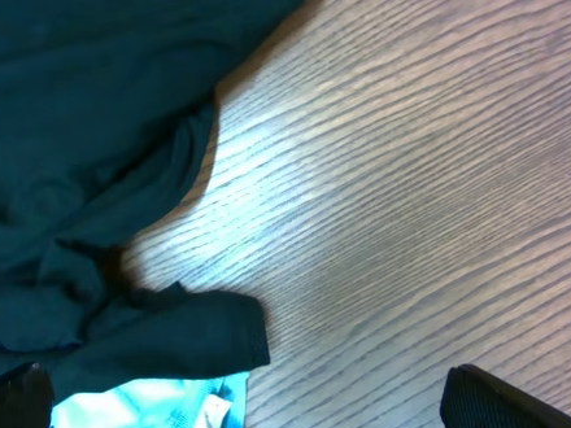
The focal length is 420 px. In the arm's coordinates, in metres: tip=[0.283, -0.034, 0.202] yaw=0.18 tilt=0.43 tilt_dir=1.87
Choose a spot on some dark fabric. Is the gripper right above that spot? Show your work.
Dark fabric: at (24, 127)
Spot straight below the gripper: (264, 279)
Gap right in the picture ≈ -0.174 m
Gap up in the picture ≈ 0.109 m
Picture right, in the arm's axes = (cos(yaw), sin(yaw)) = (cos(0.18), sin(0.18)) = (0.984, 0.179)
Picture up, in the arm's axes = (-sin(yaw), cos(yaw)) = (-0.179, 0.984)
Move = gap right · picture right + gap up · picture up = -0.174 · (0.984, 0.179) + 0.109 · (-0.179, 0.984) = (-0.191, 0.076) m
Goal = tip + move = (0.283, -0.034) + (-0.191, 0.076) = (0.092, 0.042) m
Length of the move = √((-0.191)² + 0.076²) = 0.206 m
Lined up (within 0.02 m)? 0.206 ≥ 0.02, so no
